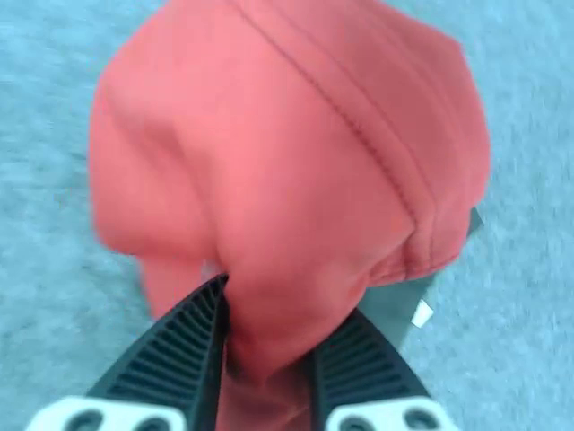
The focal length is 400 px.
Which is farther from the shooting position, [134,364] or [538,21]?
[538,21]

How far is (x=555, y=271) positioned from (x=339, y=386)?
37.4 cm

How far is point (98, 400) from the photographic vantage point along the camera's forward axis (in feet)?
0.243

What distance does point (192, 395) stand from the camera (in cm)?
8.3

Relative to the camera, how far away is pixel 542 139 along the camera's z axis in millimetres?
382

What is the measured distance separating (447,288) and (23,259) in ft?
1.041

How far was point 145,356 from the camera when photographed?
0.299 feet

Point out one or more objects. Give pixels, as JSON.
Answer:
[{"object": "red shirt", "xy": [287, 162]}]

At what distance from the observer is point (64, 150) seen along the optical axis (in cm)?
26.9

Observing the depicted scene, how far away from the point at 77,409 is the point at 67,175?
0.235 metres

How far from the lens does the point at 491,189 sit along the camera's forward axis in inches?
14.34

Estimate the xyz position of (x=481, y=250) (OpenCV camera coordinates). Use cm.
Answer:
(16.3, 3.1, 35.7)

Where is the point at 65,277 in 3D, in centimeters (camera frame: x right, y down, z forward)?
(-15.1, 4.0, 26.5)

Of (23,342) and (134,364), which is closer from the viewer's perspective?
(134,364)

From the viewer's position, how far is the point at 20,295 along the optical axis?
0.257 m

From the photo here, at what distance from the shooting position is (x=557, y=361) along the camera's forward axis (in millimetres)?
374

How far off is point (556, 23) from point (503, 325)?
0.974 ft

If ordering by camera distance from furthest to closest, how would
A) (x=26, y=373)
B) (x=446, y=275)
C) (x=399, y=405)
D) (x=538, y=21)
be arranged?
(x=538, y=21), (x=446, y=275), (x=26, y=373), (x=399, y=405)
